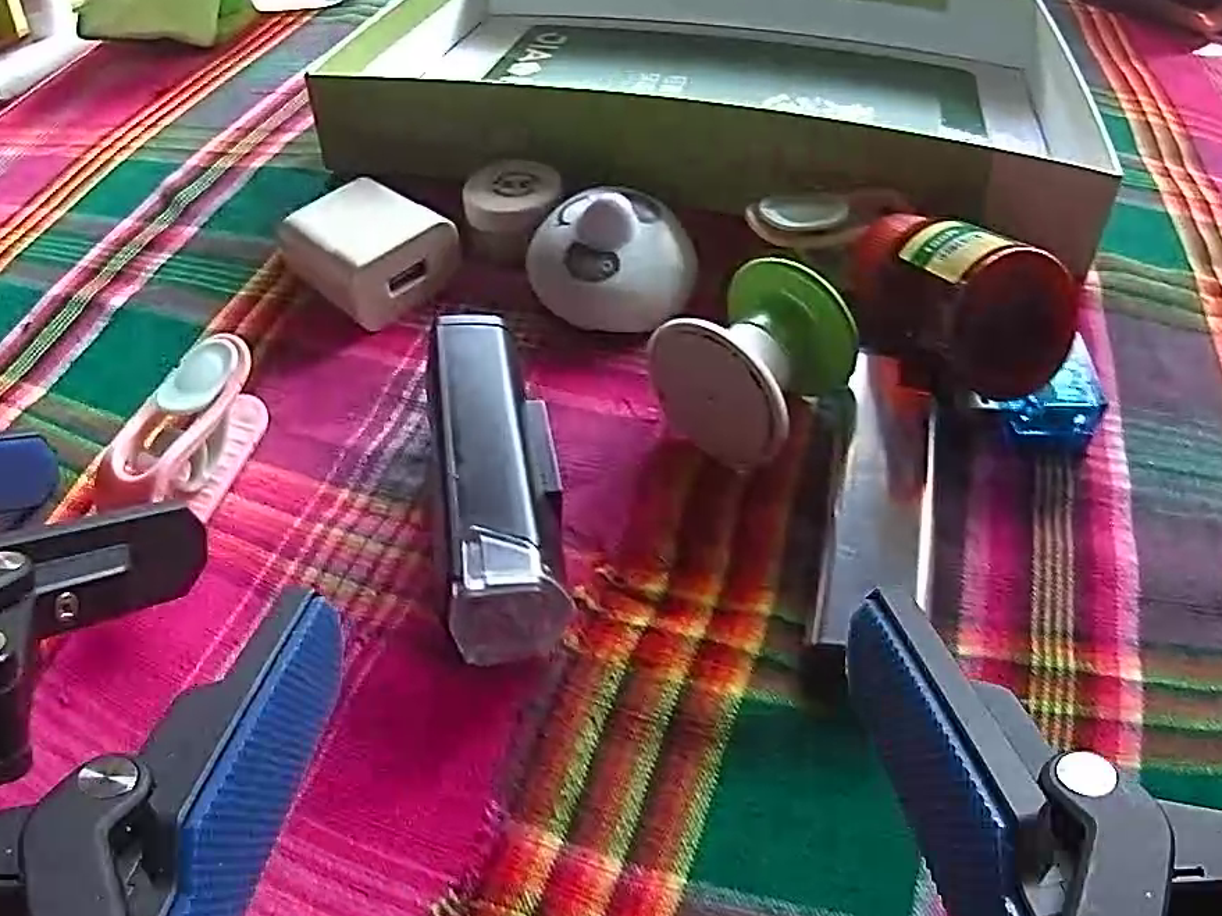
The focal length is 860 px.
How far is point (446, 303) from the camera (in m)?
0.217
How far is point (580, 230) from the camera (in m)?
0.202
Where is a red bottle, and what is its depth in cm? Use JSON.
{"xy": [969, 292], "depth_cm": 14.8}
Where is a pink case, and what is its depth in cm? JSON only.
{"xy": [196, 434], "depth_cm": 16.3}
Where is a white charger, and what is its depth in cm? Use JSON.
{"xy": [371, 253], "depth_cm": 20.1}
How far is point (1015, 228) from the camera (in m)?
0.209
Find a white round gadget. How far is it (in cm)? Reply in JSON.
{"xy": [611, 264], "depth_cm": 19.9}
